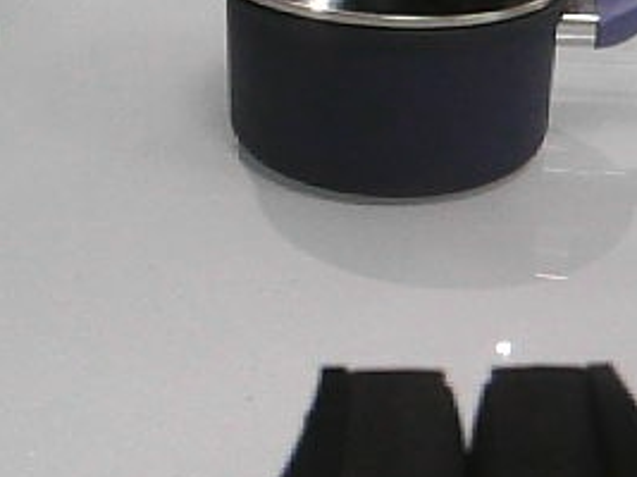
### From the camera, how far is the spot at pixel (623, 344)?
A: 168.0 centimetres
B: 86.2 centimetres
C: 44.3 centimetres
C: 44.3 centimetres

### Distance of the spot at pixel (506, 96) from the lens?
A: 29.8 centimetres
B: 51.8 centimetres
B: 51.8 centimetres

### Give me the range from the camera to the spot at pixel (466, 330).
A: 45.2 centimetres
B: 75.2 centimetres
A: 45.2 centimetres

